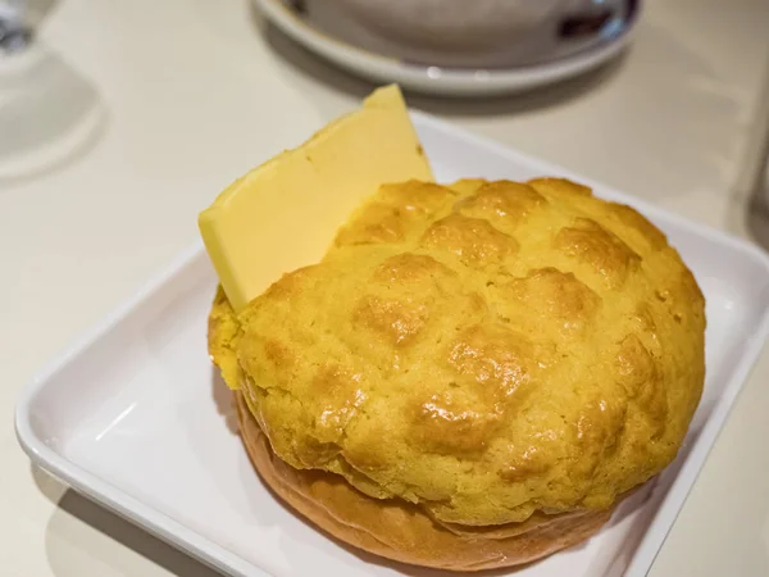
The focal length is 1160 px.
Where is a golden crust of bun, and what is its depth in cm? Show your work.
Pixel: (476, 351)
Edge pixels: (214, 359), (702, 344)
Size in the image = sqrt((702 - 214)^2 + (359 - 344)^2) = 488 px
True size ≈ 9.9 cm
Distance from the camera = focal length * true size / size in the image = 1160 * 9.9 / 488 = 23.5 cm
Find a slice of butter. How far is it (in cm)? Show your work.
Pixel: (308, 195)
Edge pixels: (215, 269), (408, 116)
Size in the image = sqrt((408 - 215)^2 + (269 - 116)^2) = 246 px
True size ≈ 5.5 cm
Distance from the camera = focal length * true size / size in the image = 1160 * 5.5 / 246 = 25.9 cm
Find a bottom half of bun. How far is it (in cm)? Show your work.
Pixel: (409, 519)
Edge pixels: (260, 476), (583, 540)
Size in the image = sqrt((583 - 260)^2 + (540 - 476)^2) = 329 px
True size ≈ 6.7 cm
Distance from the camera = focal length * true size / size in the image = 1160 * 6.7 / 329 = 23.6 cm
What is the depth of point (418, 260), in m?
0.244
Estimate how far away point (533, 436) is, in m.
0.226
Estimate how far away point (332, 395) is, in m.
0.229
